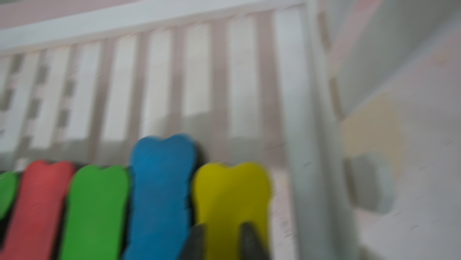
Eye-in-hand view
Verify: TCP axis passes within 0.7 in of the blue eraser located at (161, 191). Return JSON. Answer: {"estimate": false}
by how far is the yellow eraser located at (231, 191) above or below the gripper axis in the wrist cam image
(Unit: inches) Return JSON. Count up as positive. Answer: {"up_in": 0.4}
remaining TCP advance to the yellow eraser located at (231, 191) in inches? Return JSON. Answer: {"estimate_in": 0.5}
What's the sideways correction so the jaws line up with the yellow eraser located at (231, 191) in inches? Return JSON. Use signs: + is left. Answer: {"left_in": -0.2}
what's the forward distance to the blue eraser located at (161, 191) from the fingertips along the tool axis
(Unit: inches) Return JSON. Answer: {"estimate_in": 0.8}
